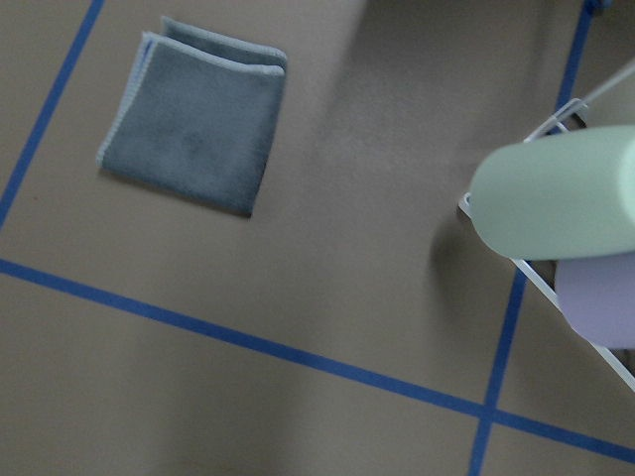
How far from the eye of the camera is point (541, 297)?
1.164 feet

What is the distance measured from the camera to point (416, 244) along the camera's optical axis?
1.175 feet

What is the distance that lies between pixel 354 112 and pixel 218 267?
0.165m

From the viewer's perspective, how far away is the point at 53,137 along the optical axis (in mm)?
362

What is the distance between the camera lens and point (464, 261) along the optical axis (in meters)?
0.357

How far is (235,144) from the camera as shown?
358mm

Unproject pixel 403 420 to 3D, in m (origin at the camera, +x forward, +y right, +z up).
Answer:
(0.337, 0.062, -0.136)

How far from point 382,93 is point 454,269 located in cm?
15.4

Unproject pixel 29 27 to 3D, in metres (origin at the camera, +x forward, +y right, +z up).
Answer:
(0.376, -0.239, 0.173)

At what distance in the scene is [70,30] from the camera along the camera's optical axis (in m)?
0.377

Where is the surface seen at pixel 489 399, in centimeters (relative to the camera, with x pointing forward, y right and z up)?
(34.2, 12.7, -12.1)

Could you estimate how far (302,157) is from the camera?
0.366 m

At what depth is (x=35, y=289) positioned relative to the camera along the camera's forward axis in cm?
34.3

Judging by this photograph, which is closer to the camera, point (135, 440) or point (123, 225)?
point (135, 440)

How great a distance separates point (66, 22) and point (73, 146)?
109 mm

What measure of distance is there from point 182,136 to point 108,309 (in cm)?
14.3

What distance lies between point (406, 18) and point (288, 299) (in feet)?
0.840

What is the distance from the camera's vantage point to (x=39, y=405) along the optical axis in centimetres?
33.1

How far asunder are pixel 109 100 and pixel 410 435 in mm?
349

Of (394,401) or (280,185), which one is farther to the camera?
(280,185)
